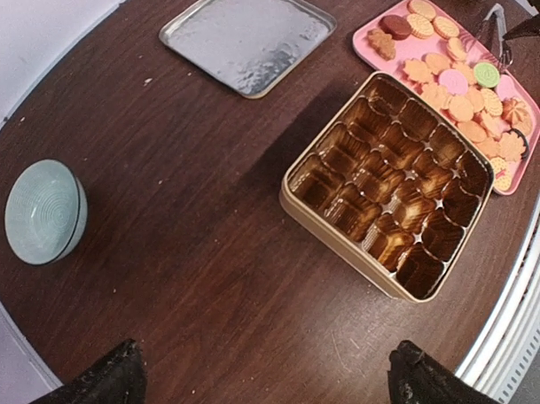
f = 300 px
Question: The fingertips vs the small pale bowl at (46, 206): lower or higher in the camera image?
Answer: lower

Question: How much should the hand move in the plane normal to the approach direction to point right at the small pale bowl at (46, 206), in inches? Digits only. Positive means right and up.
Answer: [-9.9, -1.1]

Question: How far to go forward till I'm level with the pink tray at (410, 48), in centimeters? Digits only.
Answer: 35.4

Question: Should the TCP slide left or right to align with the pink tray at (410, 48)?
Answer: right

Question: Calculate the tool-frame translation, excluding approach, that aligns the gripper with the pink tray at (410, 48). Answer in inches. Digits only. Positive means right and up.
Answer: [8.1, 5.9]

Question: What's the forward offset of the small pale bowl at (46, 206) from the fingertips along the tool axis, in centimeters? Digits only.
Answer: 19.0

